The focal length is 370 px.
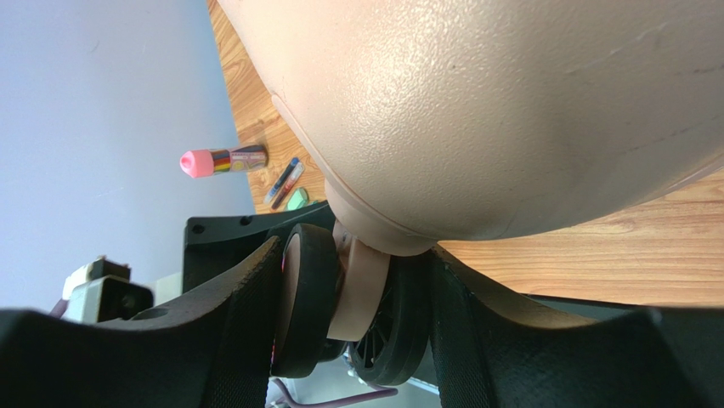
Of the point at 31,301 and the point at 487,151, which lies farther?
the point at 31,301

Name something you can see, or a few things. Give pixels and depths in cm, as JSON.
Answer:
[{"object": "wheel", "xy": [309, 306], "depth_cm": 11.0}]

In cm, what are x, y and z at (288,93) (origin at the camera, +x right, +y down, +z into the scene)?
(-1.5, -2.4, 8.0)

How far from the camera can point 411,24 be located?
6.0 cm

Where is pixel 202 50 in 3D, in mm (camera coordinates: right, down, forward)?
(-283, -275, 664)

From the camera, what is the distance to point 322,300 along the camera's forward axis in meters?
0.111

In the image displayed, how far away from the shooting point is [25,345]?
0.117 ft

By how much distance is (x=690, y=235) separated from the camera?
0.718 feet

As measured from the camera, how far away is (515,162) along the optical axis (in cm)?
6.7

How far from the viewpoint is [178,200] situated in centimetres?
65.2

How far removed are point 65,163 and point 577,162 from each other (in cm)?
70.1

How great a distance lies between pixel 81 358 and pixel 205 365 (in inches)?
1.12

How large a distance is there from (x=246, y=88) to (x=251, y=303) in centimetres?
58.1

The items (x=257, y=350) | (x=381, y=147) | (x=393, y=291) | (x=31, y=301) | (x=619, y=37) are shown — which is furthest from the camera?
(x=31, y=301)

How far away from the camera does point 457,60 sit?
6.0cm

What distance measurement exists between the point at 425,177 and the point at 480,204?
13 millimetres

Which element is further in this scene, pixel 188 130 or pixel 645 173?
pixel 188 130

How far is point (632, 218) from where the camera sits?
24.0 cm
